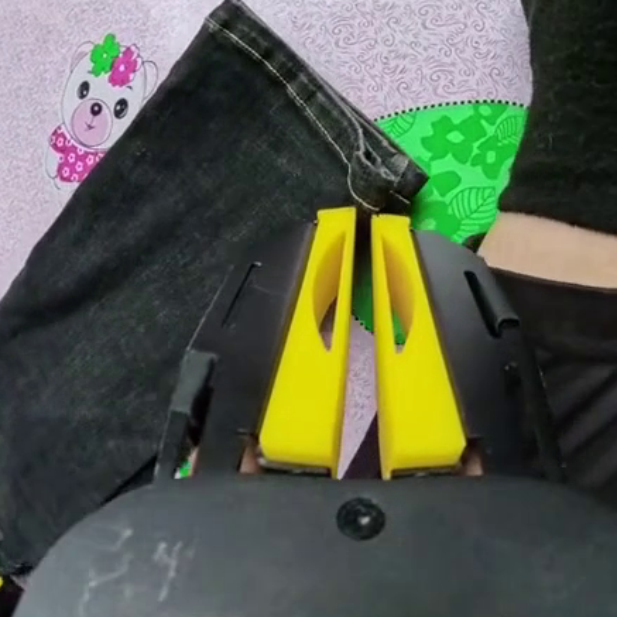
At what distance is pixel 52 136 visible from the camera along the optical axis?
41.9cm

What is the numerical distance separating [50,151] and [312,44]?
14.34 inches

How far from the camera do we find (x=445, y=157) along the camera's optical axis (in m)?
0.281

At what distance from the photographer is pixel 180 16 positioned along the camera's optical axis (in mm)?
328

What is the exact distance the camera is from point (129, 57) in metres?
0.358

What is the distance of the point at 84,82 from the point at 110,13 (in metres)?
0.089

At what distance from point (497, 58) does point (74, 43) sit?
1.628ft

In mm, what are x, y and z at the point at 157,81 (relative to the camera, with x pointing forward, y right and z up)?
(350, -165, 223)

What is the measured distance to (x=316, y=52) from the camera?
294 mm

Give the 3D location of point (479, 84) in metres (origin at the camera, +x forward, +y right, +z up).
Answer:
(0.257, 0.134, 0.174)

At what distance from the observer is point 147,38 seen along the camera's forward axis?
0.346 meters

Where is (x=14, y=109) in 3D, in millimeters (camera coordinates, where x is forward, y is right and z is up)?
(441, -438, 252)

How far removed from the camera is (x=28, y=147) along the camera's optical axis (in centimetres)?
44.0

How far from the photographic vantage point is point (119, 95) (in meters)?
0.372

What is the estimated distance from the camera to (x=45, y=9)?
391 mm
